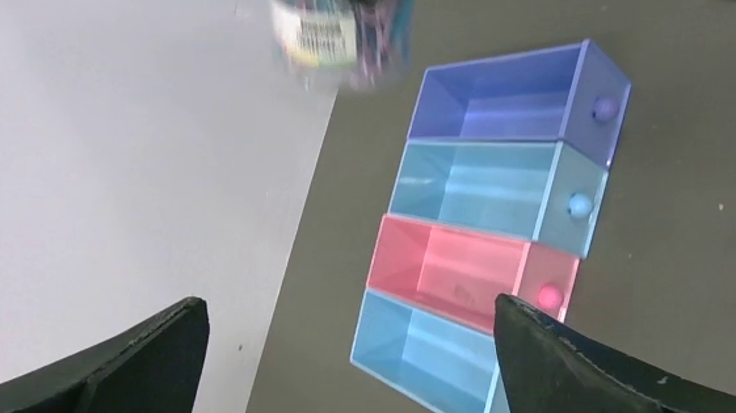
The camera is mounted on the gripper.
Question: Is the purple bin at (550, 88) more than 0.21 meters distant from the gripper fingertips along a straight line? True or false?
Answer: true

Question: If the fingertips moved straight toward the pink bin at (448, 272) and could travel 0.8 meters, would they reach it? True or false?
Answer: true

